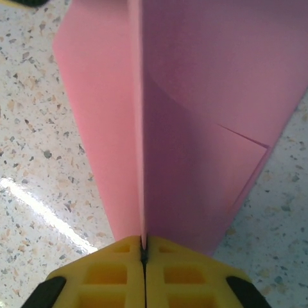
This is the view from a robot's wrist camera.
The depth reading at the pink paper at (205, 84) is 10 cm.
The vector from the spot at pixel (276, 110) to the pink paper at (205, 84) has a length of 3 cm.
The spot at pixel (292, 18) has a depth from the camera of 9 cm.
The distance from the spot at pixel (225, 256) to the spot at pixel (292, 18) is 9 cm.
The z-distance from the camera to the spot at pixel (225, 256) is 10 cm.
